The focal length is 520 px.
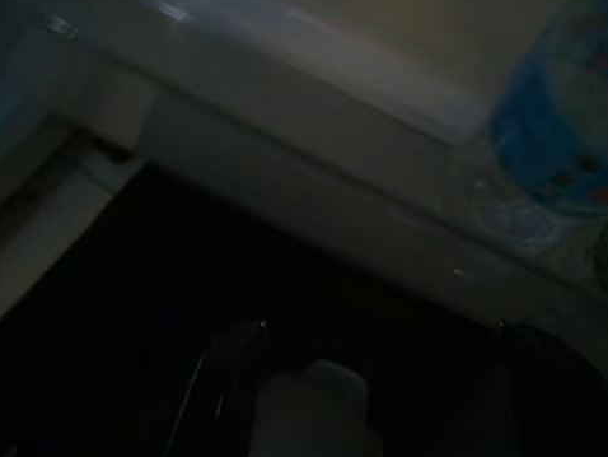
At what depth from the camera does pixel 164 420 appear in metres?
0.07

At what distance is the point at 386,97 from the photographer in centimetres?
24.0

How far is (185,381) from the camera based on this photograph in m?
0.08

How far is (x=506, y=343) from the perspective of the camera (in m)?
0.10

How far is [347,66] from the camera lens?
24.6 centimetres

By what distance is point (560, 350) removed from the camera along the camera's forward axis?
8.6 centimetres

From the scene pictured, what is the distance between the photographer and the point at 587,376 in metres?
0.08

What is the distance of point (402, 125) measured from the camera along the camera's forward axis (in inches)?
9.28

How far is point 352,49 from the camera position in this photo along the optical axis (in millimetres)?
247
